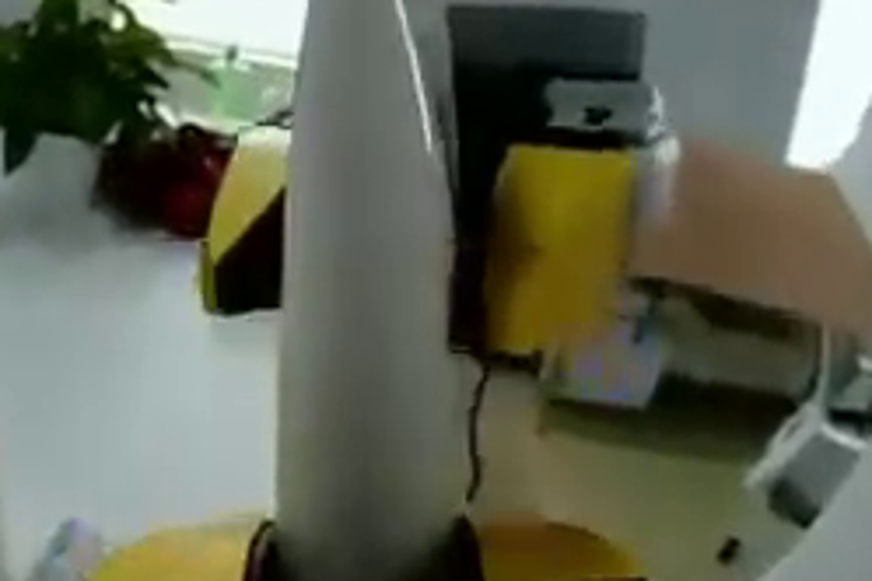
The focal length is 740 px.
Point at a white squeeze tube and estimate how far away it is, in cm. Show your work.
Location: (372, 463)
Edges: (282, 358), (454, 363)
Apparent size = √((454 − 282)² + (363 − 358)²) = 172 px
Physical size ≈ 2.1 cm
Depth = focal length × physical size ÷ apparent size = 740 × 2.1 ÷ 172 = 9.0 cm
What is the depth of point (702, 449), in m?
2.02
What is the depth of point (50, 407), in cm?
59.6
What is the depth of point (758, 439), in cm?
209.6
